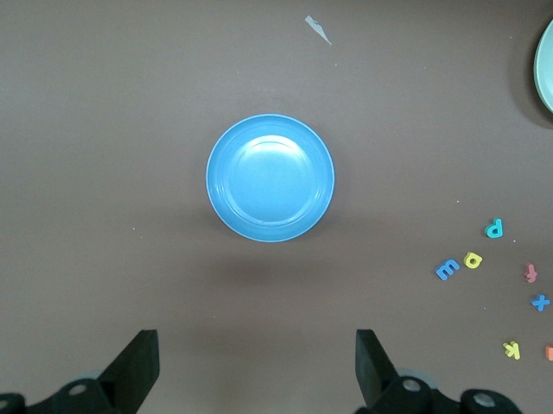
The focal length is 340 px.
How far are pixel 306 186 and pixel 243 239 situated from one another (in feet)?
0.44

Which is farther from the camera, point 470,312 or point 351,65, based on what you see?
point 470,312

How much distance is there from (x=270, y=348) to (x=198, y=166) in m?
0.34

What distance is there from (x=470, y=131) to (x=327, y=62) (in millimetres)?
252

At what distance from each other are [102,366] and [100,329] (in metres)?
0.07

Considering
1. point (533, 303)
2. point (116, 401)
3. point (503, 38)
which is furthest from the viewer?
point (533, 303)

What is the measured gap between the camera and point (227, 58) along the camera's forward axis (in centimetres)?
50.7

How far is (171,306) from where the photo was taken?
57.4 cm

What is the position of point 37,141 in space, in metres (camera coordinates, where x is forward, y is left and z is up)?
(0.524, 0.382, 0.109)

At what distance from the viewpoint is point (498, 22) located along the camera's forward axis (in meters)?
0.50

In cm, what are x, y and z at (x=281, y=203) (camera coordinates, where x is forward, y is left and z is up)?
(53.9, -0.3, 1.1)

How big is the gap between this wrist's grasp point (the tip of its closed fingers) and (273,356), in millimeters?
472

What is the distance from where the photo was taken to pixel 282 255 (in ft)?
1.84

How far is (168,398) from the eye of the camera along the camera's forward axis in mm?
605

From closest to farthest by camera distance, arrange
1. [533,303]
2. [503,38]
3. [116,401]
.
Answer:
[116,401]
[503,38]
[533,303]

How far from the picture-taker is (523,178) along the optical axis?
544 millimetres

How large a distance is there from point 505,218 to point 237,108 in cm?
47.8

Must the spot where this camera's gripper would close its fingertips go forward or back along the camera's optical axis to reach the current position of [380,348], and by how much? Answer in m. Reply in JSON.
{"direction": "back", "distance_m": 0.034}

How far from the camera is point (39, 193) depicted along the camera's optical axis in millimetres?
539

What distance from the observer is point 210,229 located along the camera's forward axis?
1.812 ft

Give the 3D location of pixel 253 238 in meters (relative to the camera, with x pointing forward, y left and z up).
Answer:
(0.534, 0.041, -0.044)

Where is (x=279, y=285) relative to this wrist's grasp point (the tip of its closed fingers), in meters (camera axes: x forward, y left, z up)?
(0.406, -0.011, -0.064)

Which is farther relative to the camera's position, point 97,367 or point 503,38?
point 97,367

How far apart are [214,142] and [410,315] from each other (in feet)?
1.46

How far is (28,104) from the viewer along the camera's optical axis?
20.26 inches

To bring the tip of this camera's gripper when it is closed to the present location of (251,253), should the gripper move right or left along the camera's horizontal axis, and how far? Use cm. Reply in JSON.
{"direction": "left", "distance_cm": 3.5}

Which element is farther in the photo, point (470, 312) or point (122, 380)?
point (470, 312)
